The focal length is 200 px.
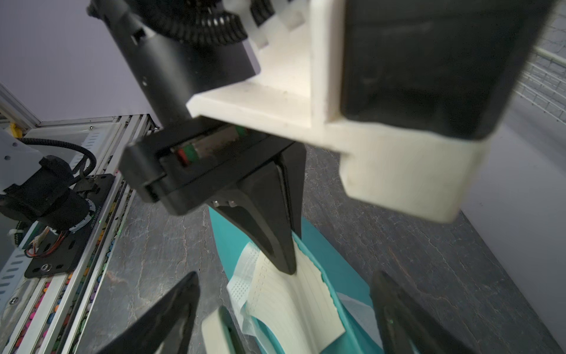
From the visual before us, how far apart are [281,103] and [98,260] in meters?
0.487

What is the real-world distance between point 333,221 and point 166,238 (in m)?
0.332

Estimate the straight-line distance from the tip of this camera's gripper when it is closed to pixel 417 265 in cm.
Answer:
37.5

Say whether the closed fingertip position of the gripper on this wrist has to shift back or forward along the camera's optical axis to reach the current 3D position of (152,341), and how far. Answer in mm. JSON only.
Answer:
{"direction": "back", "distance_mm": 27}

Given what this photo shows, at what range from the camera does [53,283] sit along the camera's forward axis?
0.335 metres

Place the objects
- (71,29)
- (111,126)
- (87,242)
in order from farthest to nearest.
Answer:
(111,126), (71,29), (87,242)

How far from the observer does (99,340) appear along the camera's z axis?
29.2cm

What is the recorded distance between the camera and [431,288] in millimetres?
339

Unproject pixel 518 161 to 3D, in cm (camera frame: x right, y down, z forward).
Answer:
(38.6, -1.7, 32.6)

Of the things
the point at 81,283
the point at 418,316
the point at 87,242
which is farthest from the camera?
the point at 87,242

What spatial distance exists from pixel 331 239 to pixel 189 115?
1.190 feet

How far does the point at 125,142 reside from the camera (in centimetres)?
53.2

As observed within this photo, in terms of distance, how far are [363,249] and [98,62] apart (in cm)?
75.7

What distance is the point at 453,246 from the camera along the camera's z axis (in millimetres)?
382

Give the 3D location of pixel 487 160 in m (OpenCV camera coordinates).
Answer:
(0.378, -0.019, 0.369)

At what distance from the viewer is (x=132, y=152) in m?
0.069

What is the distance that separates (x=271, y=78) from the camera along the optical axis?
6.1 centimetres

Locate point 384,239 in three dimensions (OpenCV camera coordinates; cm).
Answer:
(19.6, 12.2, 39.0)

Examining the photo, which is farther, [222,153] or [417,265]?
[417,265]

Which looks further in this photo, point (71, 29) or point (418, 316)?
point (71, 29)

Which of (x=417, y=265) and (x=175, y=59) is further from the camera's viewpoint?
(x=417, y=265)

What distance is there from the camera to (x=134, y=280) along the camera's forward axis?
34.1 centimetres

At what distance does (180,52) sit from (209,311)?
353 millimetres

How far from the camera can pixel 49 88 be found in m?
0.532

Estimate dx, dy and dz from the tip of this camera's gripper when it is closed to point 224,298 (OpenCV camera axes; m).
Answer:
(-0.100, 0.143, 0.230)

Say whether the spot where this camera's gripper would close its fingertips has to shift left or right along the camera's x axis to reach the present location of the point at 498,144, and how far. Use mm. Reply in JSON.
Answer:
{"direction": "right", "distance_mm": 377}

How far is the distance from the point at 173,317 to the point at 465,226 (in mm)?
533
